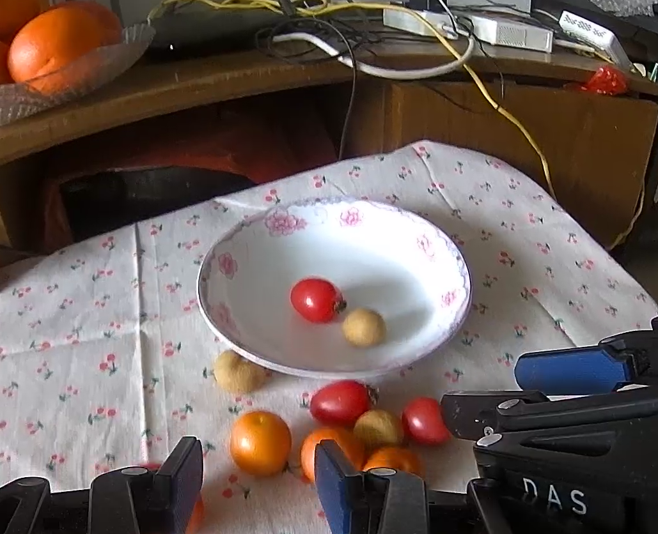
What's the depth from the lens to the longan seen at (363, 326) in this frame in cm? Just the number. 28.7
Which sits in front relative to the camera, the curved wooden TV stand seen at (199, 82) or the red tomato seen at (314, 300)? red tomato
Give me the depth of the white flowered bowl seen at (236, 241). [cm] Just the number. 35.8
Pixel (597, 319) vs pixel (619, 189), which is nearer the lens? pixel (597, 319)
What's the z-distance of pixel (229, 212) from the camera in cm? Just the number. 44.0
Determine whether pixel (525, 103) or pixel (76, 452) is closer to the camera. pixel (76, 452)
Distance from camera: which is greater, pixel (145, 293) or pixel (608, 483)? pixel (145, 293)
